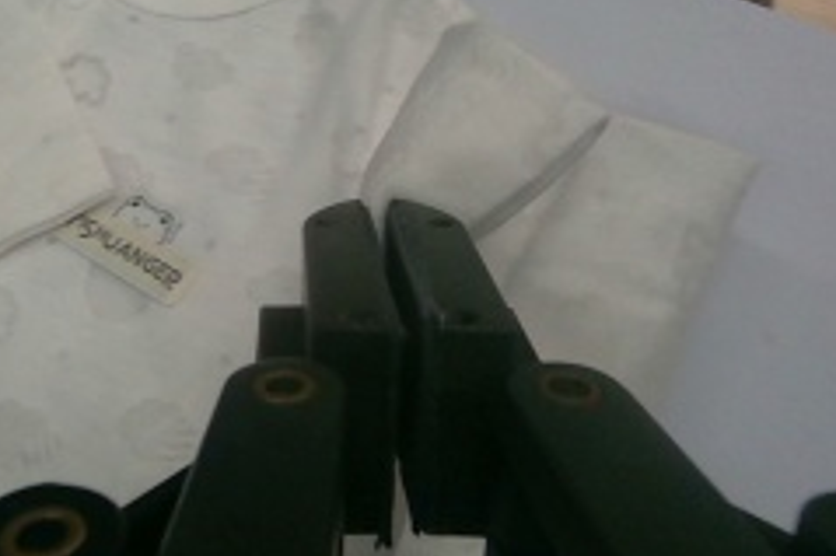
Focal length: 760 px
- the small label, width
(Unit: centimeters)
- Around 2.1 cm, I'd say.
